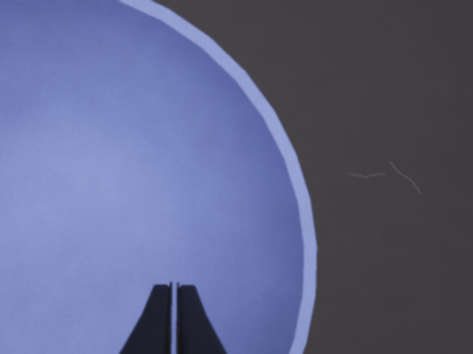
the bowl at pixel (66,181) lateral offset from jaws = 1.2 inches to the left
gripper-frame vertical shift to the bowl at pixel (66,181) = 1.2 inches up
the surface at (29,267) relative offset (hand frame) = 1.6 inches to the left, 0.2 inches up and 0.6 inches forward
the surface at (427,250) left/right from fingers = 3.3 inches to the right
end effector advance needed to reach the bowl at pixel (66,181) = 0.9 inches
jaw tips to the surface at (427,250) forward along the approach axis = 1.6 inches
